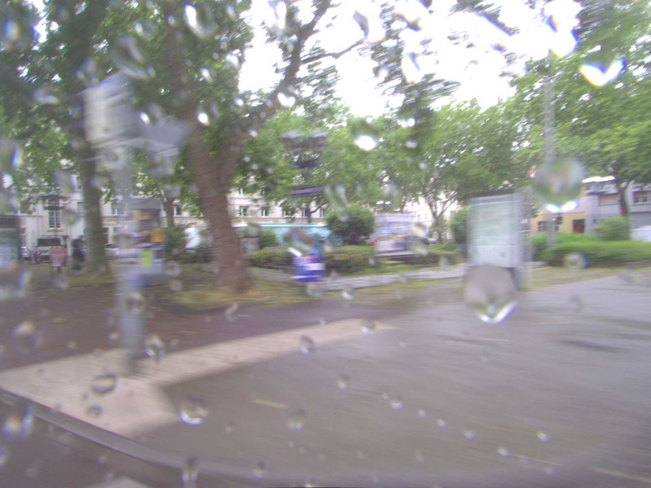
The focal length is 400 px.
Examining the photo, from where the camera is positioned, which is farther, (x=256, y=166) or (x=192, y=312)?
(x=256, y=166)

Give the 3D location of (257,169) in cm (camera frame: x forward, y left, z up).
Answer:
(1856, 317, 333)

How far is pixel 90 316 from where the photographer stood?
7910 millimetres

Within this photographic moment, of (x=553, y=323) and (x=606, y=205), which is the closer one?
(x=553, y=323)

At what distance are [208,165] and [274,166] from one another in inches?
263

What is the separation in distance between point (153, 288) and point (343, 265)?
20.7ft

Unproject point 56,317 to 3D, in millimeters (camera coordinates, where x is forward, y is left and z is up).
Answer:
(7655, 5272, -1397)

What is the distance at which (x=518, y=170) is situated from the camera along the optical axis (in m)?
53.4

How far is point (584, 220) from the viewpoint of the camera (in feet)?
197

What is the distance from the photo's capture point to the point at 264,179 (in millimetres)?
16569

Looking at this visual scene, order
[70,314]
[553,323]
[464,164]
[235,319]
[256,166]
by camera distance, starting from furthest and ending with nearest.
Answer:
[464,164]
[256,166]
[70,314]
[235,319]
[553,323]

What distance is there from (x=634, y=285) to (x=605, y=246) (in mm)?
5982

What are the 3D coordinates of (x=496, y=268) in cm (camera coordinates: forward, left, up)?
(1008, -425, -60)

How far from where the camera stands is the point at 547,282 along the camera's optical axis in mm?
11527

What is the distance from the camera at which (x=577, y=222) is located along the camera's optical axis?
6385cm

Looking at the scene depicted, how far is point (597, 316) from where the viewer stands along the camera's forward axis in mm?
7002

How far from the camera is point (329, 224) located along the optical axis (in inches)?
1182

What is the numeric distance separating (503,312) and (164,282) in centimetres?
1032

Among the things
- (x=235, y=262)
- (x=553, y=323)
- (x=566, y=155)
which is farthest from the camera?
(x=566, y=155)

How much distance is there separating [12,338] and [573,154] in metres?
45.3

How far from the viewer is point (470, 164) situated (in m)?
46.9

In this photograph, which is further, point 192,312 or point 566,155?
point 566,155

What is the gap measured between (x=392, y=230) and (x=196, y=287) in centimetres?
598
